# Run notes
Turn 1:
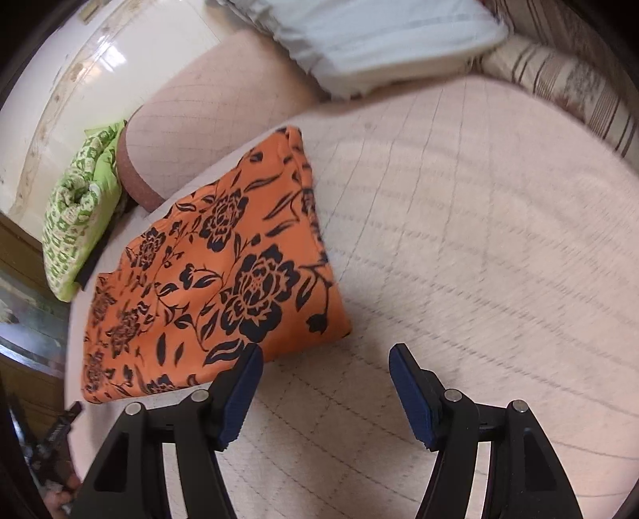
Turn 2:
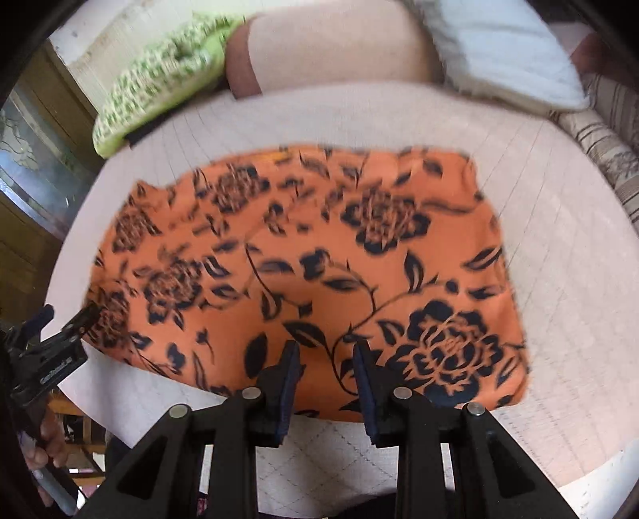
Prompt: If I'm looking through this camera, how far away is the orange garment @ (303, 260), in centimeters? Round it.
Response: 20 cm

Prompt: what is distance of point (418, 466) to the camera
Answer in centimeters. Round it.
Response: 4 cm

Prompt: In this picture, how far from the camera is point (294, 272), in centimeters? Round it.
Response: 19 cm

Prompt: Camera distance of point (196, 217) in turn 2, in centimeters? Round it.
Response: 25 cm

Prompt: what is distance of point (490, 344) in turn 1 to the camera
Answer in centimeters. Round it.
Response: 14 cm

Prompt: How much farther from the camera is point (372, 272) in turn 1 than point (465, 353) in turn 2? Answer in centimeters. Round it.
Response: 6 cm

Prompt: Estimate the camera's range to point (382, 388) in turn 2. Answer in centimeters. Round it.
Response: 8 cm

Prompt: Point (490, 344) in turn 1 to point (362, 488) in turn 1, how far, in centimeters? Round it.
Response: 13 cm

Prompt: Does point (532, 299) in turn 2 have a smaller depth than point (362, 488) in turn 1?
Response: no

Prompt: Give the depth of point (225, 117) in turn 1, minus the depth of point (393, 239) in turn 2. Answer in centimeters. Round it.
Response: 21 cm

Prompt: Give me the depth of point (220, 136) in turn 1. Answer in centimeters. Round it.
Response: 44 cm

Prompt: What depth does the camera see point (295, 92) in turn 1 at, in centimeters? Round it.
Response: 38 cm

